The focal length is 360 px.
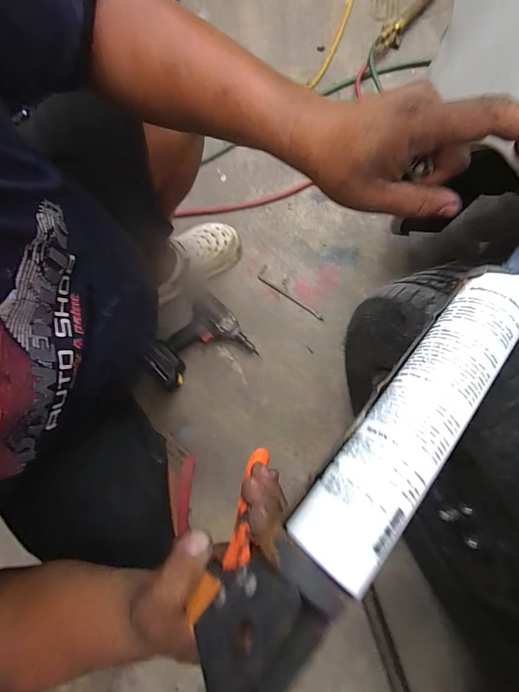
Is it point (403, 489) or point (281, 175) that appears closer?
point (403, 489)

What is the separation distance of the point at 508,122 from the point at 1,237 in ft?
1.048

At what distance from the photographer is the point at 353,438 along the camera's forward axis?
21.0 centimetres

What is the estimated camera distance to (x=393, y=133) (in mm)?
224

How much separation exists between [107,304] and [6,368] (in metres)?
0.143

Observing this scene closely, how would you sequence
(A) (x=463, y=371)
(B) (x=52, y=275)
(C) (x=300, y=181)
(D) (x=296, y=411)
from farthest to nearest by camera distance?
1. (C) (x=300, y=181)
2. (D) (x=296, y=411)
3. (B) (x=52, y=275)
4. (A) (x=463, y=371)

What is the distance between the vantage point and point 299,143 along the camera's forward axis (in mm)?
266

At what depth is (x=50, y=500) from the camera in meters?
0.455

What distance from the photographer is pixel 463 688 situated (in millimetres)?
668

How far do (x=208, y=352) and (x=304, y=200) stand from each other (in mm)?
464

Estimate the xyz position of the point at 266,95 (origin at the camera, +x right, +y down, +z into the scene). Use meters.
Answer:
(0.006, -0.194, 0.271)

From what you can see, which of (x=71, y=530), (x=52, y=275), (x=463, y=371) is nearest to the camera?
(x=463, y=371)

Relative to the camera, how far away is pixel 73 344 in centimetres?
33.4

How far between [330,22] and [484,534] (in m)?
1.306

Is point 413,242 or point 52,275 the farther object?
point 413,242

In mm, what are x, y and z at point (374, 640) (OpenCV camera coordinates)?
(237, 606, 740)

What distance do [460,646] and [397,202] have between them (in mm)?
827

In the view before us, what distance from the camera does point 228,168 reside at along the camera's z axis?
94.0 cm

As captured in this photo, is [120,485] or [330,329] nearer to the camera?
[120,485]

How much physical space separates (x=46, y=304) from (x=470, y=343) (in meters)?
0.320

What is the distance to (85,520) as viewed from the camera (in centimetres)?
45.9

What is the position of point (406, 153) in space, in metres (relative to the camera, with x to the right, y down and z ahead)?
(0.097, -0.127, 0.228)

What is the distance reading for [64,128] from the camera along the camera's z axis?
0.433 m
